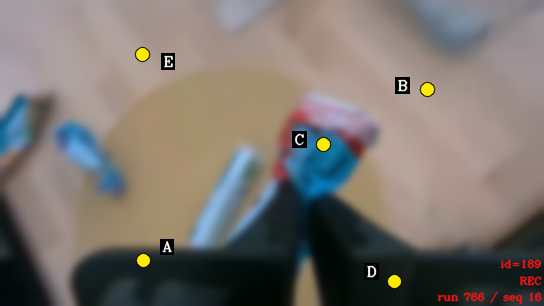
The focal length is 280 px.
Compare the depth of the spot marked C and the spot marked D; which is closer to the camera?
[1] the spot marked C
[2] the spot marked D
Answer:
[2] the spot marked D
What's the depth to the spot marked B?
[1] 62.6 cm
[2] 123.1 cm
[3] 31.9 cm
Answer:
[3] 31.9 cm
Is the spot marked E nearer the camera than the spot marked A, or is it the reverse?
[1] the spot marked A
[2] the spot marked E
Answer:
[1] the spot marked A
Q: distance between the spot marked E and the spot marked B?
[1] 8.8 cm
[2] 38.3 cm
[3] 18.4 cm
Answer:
[2] 38.3 cm
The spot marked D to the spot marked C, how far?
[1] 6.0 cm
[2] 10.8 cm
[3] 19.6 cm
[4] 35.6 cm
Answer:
[1] 6.0 cm
